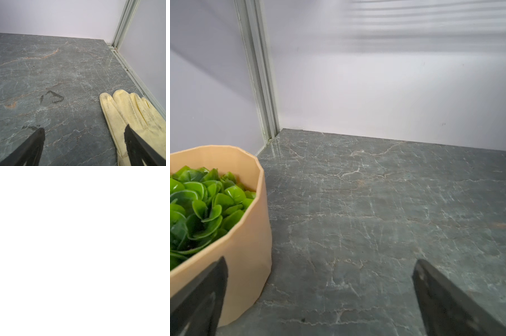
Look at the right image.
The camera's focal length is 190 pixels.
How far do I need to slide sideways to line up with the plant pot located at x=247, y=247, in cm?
5.0 cm to the left, approximately.
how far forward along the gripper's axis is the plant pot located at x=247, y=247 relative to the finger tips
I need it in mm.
40 mm more.
